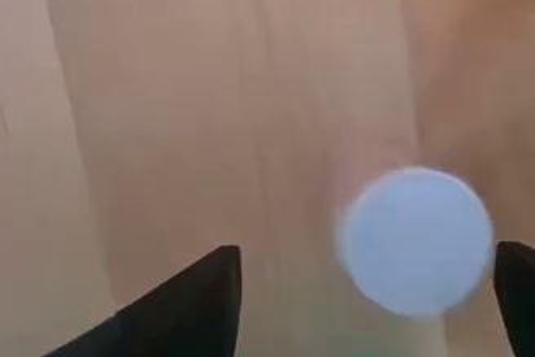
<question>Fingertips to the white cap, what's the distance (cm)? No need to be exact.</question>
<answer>2 cm</answer>
